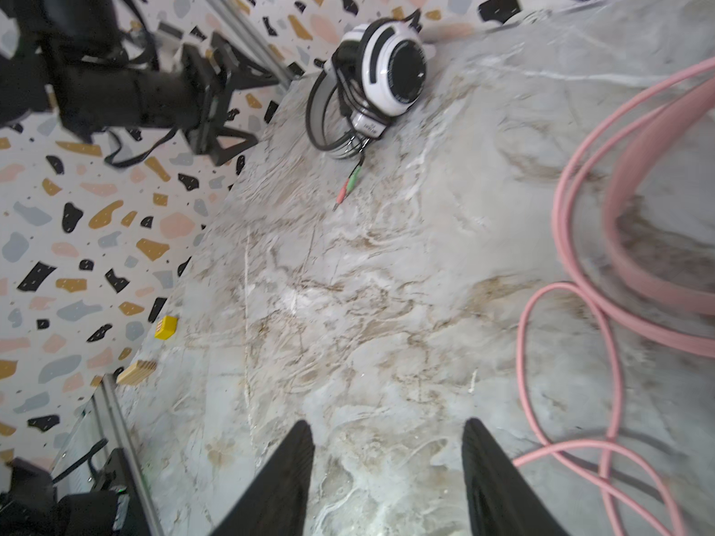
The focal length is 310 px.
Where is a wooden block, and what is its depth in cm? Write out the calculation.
Location: (141, 368)
Edges: (123, 384), (149, 360)
Apparent size = √((149 − 123)² + (384 − 360)²) = 35 px
Physical size ≈ 6.2 cm
Distance = focal length × physical size / apparent size = 310 × 6.2 / 35 = 54.9 cm
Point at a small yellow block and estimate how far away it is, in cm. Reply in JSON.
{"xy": [165, 328], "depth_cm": 53.4}
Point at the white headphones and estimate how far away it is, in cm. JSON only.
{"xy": [374, 71], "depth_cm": 37.2}
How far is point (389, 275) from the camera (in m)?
0.336
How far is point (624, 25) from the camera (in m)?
0.305
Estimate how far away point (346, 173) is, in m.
0.456
